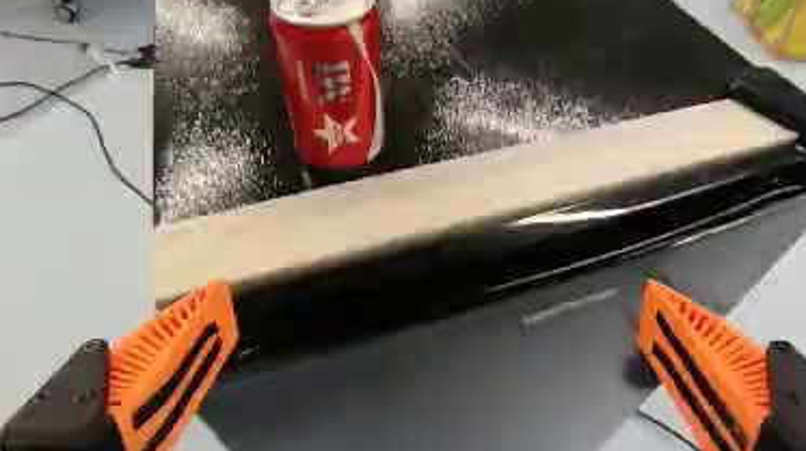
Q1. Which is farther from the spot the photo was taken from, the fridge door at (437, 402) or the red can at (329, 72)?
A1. fridge door

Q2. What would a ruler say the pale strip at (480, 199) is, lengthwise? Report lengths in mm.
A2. 422

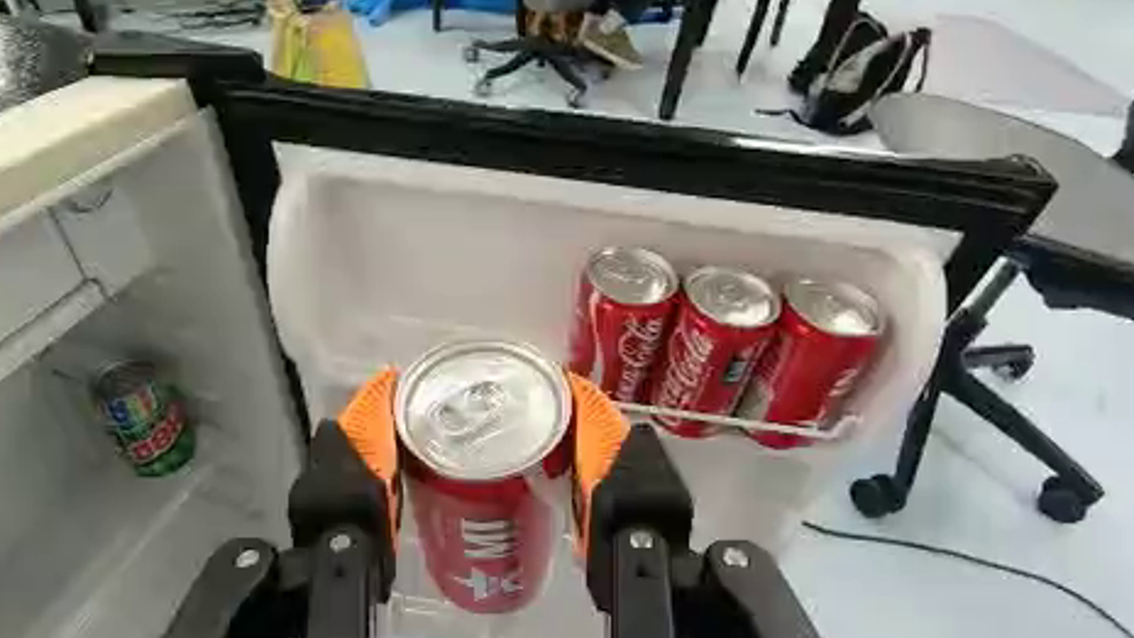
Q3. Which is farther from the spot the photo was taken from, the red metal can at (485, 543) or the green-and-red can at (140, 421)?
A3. green-and-red can

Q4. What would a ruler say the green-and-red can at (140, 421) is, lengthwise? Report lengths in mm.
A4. 116

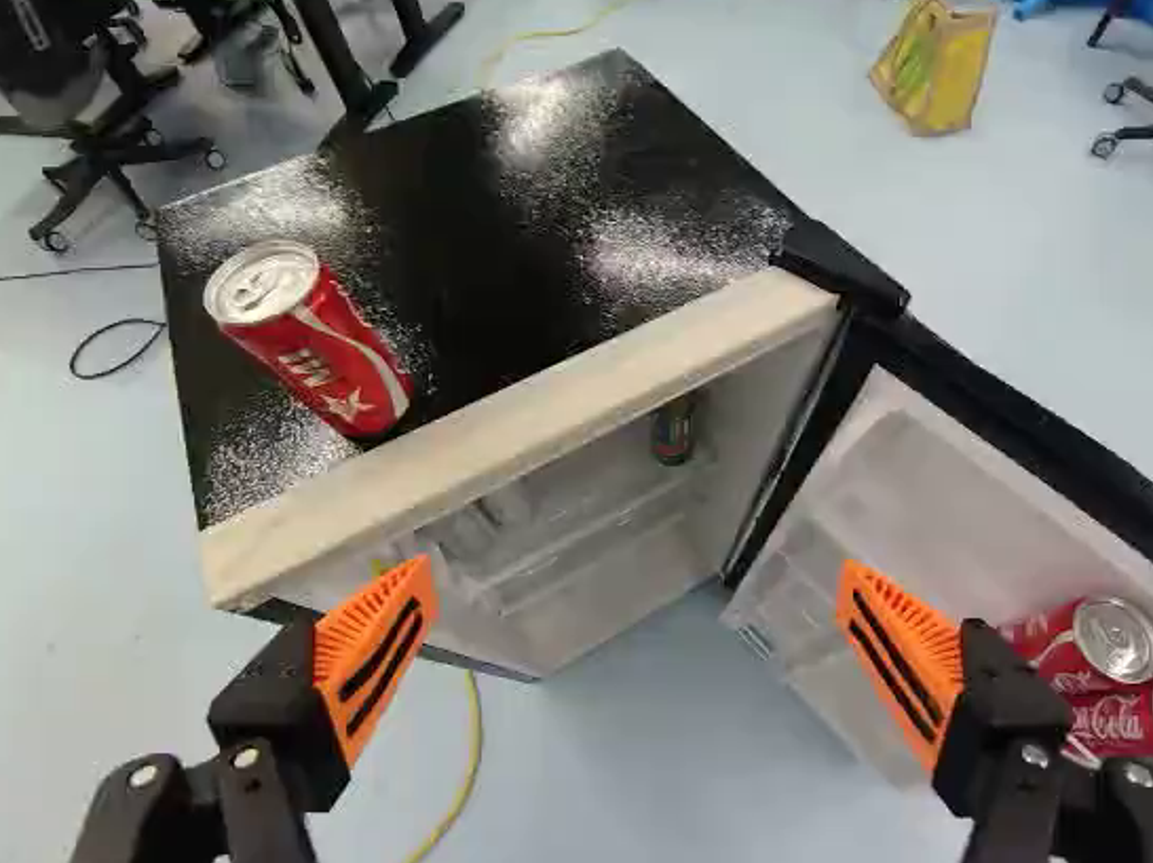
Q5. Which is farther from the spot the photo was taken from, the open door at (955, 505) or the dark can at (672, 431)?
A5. dark can

